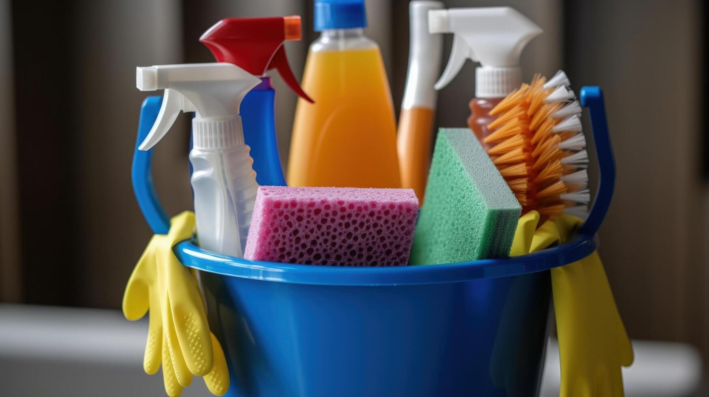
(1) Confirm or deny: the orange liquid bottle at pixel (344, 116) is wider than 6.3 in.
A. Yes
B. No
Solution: B. No
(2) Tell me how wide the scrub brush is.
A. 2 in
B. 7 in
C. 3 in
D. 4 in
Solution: C. 3 in
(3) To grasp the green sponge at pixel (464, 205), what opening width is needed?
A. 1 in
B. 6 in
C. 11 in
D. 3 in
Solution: D. 3 in
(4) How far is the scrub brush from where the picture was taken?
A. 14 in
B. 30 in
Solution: B. 30 in
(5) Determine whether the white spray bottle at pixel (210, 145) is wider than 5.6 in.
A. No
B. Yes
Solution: A. No
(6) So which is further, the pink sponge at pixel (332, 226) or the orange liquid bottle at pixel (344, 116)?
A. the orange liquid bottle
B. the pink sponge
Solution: A. the orange liquid bottle
